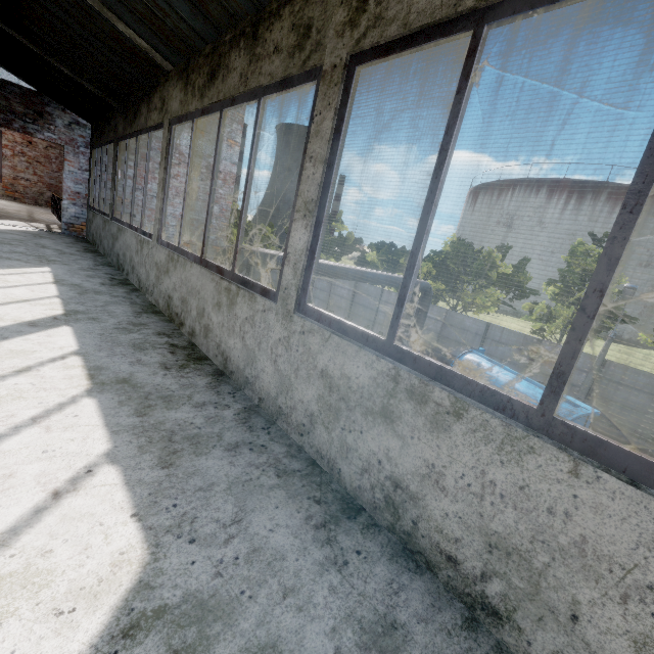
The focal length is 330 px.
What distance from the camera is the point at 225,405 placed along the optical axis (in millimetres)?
2422

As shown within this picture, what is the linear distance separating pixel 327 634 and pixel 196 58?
471 centimetres

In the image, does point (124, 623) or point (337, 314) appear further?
point (337, 314)

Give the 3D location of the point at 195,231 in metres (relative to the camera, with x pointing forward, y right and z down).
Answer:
(11.02, -4.42, -3.22)

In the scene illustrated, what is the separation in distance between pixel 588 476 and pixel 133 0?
16.3 ft

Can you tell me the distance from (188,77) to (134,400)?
3522 mm

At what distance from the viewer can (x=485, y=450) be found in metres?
1.29

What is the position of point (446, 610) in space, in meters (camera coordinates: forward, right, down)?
(1.32, 0.48, 1.14)

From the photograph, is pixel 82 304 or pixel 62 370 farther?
pixel 82 304

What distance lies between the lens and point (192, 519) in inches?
57.1

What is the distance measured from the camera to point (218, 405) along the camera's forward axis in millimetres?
2398

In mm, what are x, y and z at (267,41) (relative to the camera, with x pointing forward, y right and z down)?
(2449, -448, -2139)

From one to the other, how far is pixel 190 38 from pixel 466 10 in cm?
315

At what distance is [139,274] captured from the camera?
503cm

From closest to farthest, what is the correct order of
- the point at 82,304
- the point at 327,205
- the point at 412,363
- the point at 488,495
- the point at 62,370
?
the point at 488,495 < the point at 412,363 < the point at 327,205 < the point at 62,370 < the point at 82,304

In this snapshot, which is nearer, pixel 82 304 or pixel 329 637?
pixel 329 637

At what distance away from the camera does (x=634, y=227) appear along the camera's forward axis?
1003 mm

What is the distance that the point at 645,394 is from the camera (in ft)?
50.3

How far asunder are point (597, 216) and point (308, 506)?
88.7 meters

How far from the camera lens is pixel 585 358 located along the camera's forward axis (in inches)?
668

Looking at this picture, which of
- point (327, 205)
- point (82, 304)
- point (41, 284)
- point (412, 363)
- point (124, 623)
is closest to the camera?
point (124, 623)

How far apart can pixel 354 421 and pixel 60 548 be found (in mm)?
1316

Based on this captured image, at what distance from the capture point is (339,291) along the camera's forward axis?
2977 centimetres
